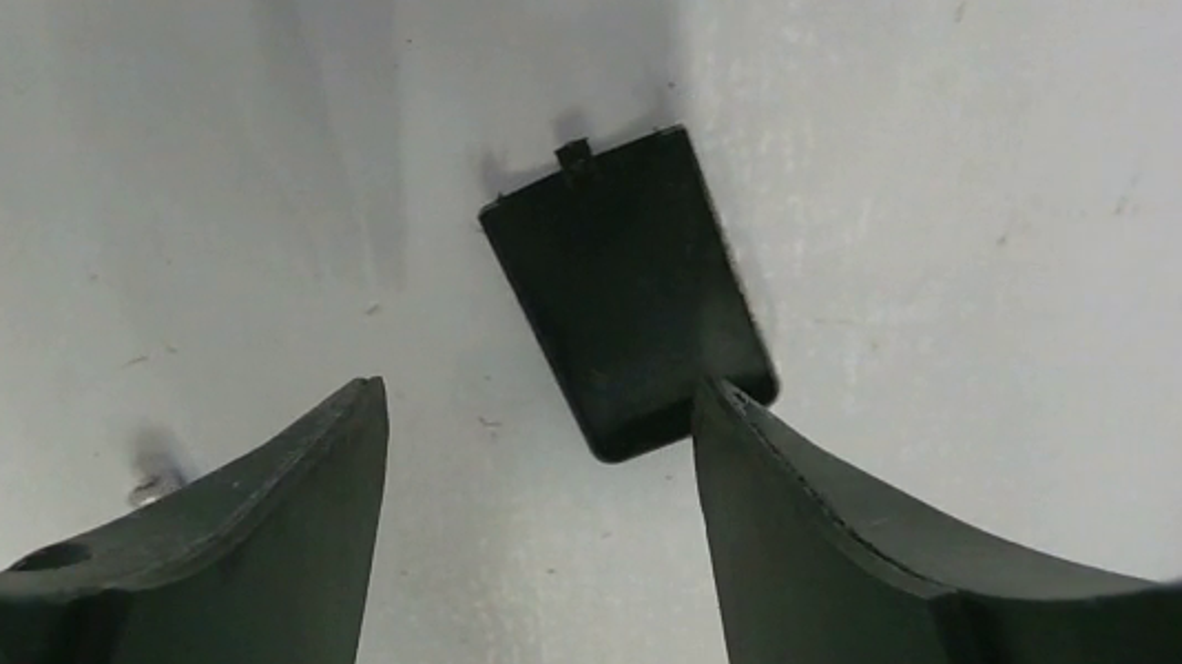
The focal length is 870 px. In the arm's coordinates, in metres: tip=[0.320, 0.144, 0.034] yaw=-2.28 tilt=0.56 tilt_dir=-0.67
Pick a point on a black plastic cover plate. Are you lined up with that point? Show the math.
Black plastic cover plate: at (612, 251)
Spot straight below the gripper: (541, 360)
Offset right in the image ≈ 0.013 m
Offset up in the image ≈ 0.022 m
Image right, in the arm's axes = (cos(yaw), sin(yaw)) = (cos(-2.28), sin(-2.28)) = (-0.651, -0.759)
Image up, in the arm's axes = (-sin(yaw), cos(yaw)) = (0.759, -0.651)
Move = offset right × image right + offset up × image up = 0.013 × (-0.651, -0.759) + 0.022 × (0.759, -0.651) = (0.008, -0.024) m
New position = tip + move = (0.320, 0.144) + (0.008, -0.024) = (0.328, 0.120) m
Length of the move = √(0.008² + (-0.024)²) = 0.025 m
Lined up (within 0.02 m)? 0.025 ≥ 0.02, so no
